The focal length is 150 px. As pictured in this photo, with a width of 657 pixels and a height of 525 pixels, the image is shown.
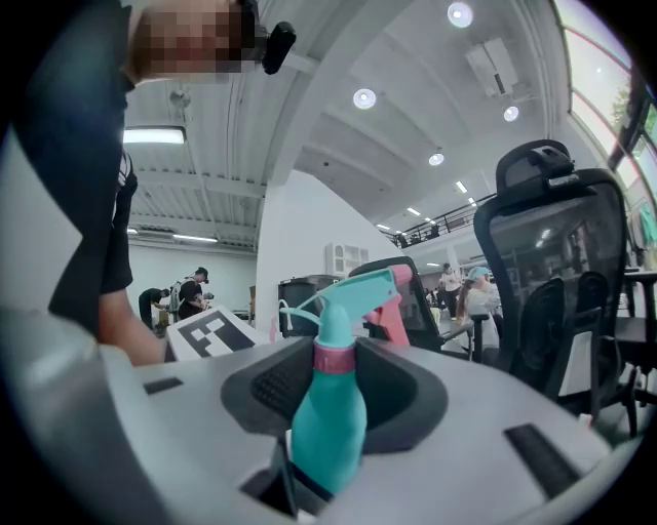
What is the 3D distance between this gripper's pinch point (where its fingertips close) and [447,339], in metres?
0.631

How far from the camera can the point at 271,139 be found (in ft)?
4.886

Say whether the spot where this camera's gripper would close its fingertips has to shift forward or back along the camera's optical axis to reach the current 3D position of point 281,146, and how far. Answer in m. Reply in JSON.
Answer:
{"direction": "forward", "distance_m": 1.245}

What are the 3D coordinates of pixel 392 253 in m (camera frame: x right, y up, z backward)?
(1.526, 0.213, -3.958)

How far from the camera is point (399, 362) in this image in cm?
6.7

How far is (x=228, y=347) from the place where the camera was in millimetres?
105

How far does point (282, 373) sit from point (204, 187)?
9.380 feet

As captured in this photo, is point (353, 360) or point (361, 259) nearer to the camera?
point (353, 360)

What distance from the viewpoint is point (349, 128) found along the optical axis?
3196 millimetres

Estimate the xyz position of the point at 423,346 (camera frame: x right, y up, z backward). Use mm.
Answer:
(373, -356, -555)

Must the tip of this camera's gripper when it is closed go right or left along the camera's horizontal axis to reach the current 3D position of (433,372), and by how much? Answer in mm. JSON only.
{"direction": "right", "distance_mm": 50}

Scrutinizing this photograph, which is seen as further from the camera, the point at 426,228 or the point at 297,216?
the point at 426,228

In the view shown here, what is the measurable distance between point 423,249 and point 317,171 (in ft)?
14.809

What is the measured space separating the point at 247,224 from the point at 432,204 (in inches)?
240.03

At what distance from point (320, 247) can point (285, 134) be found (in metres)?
1.993

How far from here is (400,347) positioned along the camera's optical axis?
8.5 centimetres

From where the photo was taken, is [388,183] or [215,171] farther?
[388,183]

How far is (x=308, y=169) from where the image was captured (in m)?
4.370

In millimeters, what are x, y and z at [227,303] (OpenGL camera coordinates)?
(-2832, -1086, -3534)

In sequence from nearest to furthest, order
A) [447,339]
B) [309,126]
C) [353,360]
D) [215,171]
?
[353,360] < [447,339] < [309,126] < [215,171]

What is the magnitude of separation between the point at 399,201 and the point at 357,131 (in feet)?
9.803

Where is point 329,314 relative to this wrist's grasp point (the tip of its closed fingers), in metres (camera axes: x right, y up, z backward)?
(0.003, 0.015, -0.003)

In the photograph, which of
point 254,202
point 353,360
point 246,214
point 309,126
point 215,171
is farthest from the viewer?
point 246,214

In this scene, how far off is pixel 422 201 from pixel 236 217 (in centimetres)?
615.4

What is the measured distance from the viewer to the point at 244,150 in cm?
155.8

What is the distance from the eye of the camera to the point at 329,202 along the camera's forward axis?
10.871ft

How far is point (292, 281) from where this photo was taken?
1.482m
